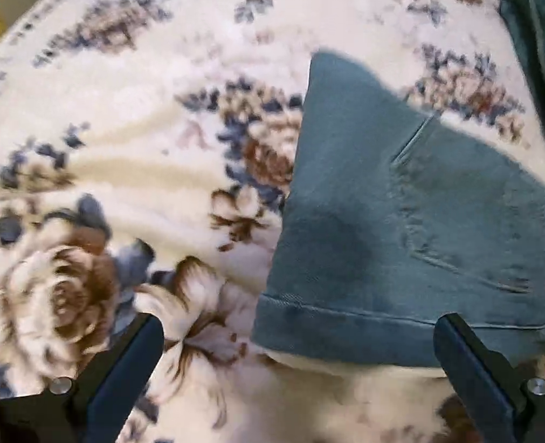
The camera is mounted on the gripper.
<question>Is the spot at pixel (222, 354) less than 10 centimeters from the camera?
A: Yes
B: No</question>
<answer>B</answer>
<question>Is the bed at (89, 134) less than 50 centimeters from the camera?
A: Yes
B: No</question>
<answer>A</answer>
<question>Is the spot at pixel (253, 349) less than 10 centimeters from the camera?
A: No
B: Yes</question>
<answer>A</answer>
